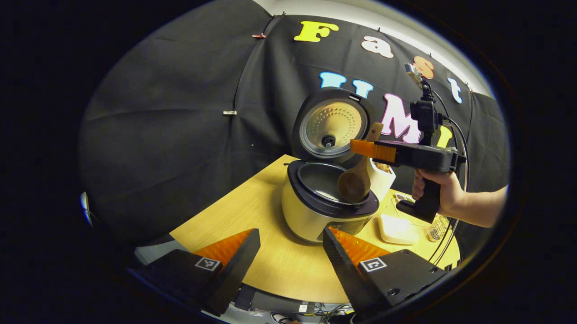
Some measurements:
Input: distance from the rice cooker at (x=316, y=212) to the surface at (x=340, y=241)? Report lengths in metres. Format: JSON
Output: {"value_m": 0.147}
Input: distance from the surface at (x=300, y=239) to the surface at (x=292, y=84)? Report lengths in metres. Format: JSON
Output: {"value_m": 0.878}
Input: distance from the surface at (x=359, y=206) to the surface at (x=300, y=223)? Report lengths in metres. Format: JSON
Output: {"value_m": 0.131}
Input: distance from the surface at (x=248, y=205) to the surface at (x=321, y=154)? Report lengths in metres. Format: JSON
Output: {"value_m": 0.282}
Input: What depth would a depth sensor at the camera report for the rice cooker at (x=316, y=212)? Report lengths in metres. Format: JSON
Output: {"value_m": 0.252}
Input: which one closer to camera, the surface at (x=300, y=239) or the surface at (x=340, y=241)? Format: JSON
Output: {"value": "surface at (x=340, y=241)"}
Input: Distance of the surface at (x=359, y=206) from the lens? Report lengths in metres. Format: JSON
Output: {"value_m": 0.270}
